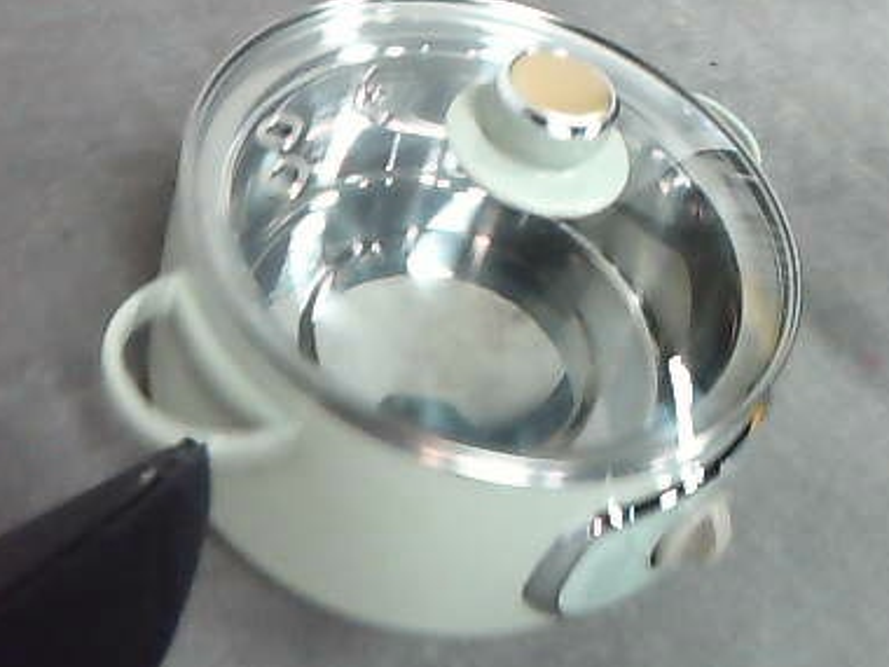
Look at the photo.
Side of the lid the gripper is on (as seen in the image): right
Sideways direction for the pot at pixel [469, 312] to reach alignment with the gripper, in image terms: right.
